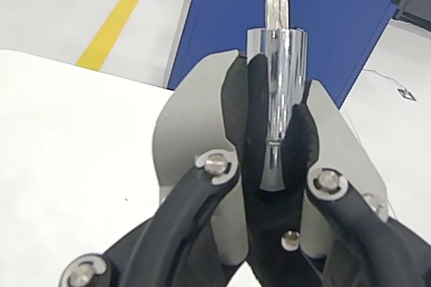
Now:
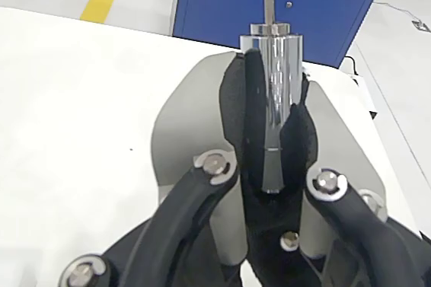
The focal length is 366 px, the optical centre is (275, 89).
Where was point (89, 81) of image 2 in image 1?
[89, 128]
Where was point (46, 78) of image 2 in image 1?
[47, 123]
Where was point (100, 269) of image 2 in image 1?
on the gripper
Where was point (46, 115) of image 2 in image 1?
[45, 159]
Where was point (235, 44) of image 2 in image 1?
hidden
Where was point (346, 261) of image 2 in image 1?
on the gripper
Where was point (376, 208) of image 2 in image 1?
on the gripper
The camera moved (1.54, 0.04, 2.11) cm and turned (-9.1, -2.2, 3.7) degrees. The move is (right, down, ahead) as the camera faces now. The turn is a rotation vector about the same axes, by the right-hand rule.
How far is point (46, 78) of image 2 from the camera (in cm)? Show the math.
Match in image 1: (47, 123)
Lens distortion: too large to triangulate
Estimated depth ≈ 44.5 cm
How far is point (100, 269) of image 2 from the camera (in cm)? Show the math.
Match in image 1: it moves with the camera, so can't triangulate
Estimated depth ≈ 6.8 cm
